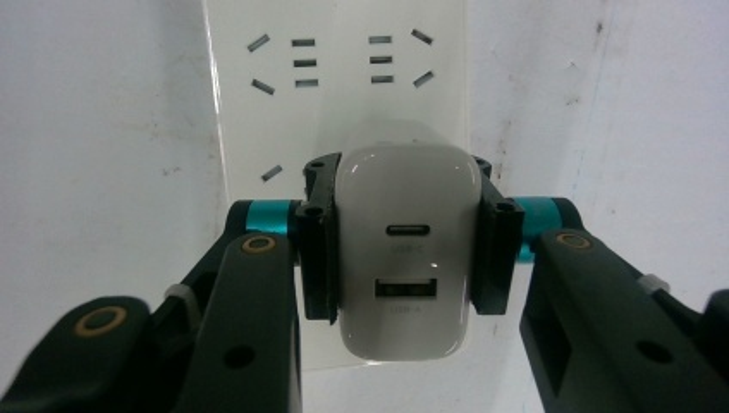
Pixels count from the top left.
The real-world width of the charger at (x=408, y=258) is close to 3.1 cm.
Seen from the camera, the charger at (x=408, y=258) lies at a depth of 8.9 cm.
